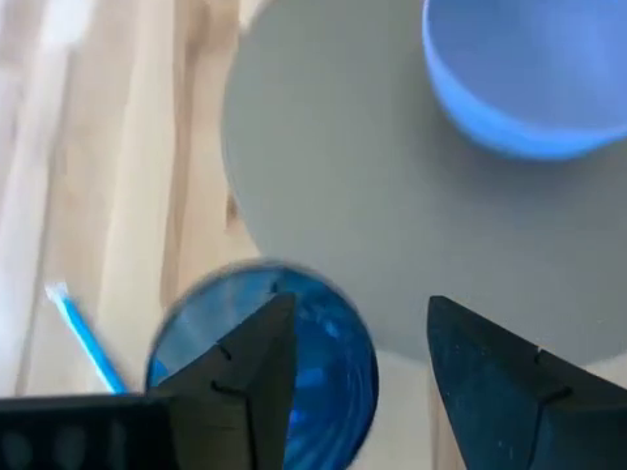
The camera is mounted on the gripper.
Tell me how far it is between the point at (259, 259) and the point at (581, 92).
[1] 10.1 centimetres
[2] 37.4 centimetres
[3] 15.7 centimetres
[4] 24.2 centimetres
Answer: [4] 24.2 centimetres
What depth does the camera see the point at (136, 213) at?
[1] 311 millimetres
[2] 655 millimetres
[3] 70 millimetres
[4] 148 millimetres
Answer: [1] 311 millimetres
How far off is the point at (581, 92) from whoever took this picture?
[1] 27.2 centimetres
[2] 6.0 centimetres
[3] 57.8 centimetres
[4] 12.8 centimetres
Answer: [1] 27.2 centimetres
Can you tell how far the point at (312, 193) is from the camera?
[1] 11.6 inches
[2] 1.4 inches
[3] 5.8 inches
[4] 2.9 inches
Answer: [1] 11.6 inches
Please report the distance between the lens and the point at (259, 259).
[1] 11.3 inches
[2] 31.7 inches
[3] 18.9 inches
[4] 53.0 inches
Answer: [1] 11.3 inches
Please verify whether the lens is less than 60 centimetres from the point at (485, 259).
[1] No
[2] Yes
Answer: [2] Yes
